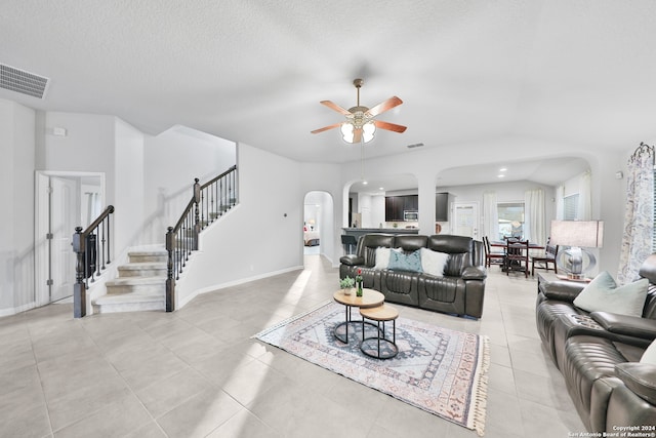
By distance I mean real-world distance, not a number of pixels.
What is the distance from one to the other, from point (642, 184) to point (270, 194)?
19.9 ft

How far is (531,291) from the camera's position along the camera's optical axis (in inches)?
183

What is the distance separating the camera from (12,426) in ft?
5.22

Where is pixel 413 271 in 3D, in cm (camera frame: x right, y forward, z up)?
(136, 394, -83)

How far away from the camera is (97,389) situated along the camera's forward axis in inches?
76.2

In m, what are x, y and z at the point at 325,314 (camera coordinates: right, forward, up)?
(-0.04, 3.44, -1.32)

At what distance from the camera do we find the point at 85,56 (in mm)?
2422

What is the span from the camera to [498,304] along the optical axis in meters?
3.97

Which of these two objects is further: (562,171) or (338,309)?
(562,171)

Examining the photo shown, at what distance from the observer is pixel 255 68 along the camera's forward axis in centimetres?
256

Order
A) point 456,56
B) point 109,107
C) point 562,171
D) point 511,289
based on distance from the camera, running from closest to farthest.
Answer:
point 456,56, point 109,107, point 511,289, point 562,171

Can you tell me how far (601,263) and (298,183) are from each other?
606 cm

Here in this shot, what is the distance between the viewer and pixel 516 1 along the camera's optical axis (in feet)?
5.56

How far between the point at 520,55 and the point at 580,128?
7.10ft

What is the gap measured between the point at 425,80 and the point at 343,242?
14.4ft

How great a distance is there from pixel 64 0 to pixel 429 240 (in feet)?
16.2

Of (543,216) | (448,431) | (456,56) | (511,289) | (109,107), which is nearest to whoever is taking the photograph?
(448,431)

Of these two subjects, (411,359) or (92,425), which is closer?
(92,425)

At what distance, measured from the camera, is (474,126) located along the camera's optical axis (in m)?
4.12

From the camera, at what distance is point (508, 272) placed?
6.20 metres

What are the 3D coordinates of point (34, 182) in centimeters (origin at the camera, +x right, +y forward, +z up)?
(-437, 368, 55)

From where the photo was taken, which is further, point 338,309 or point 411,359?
point 338,309

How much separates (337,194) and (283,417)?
5.72 metres
